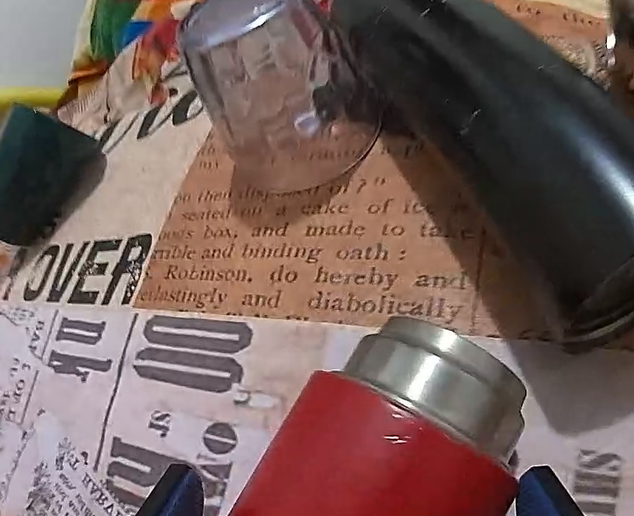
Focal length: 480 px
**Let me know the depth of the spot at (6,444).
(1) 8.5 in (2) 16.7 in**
1

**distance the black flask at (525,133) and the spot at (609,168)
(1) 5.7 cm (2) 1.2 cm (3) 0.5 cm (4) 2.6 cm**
4

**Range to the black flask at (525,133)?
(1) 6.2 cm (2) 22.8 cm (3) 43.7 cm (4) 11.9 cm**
4

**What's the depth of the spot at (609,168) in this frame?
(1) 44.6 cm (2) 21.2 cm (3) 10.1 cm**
3

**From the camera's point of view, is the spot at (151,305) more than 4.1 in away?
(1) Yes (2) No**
1

